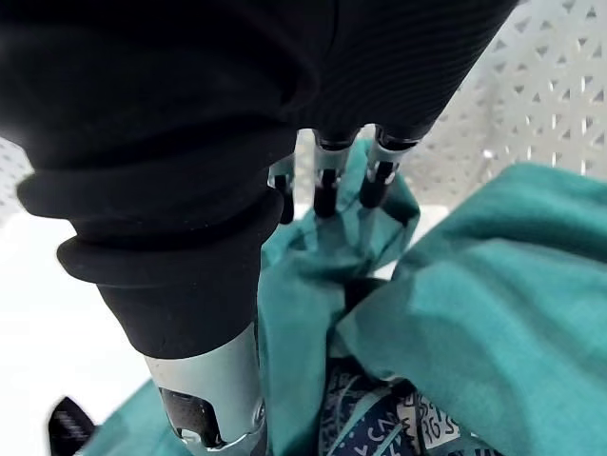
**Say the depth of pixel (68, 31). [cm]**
3.9

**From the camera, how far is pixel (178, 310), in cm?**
6.4

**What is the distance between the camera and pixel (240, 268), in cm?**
6.4

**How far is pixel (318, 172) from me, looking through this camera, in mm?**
159

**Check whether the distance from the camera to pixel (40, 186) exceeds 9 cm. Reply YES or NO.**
NO

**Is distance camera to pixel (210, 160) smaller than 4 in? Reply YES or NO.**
YES

